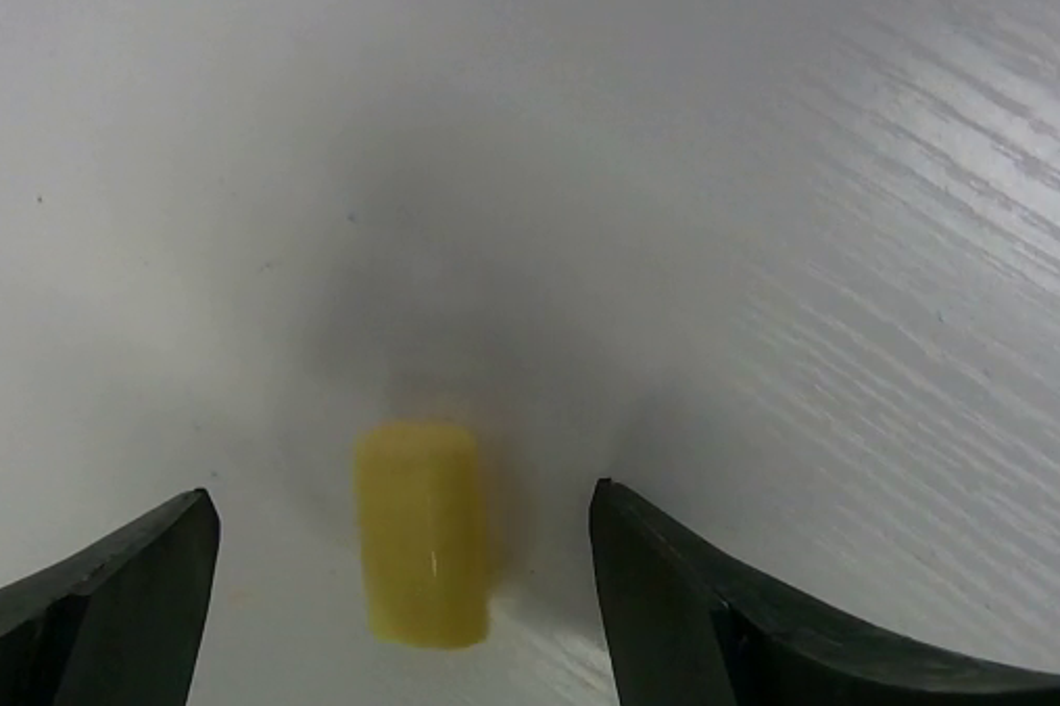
(1) Before I do anything, I need to know how wide the small yellow stub at x=422, y=560 is.
Solution: The true width of the small yellow stub at x=422, y=560 is 1 in.
(2) distance the small yellow stub at x=422, y=560 and the bench at x=76, y=143
Solution: The bench at x=76, y=143 lies at a distance from the small yellow stub at x=422, y=560 of about 5 in.
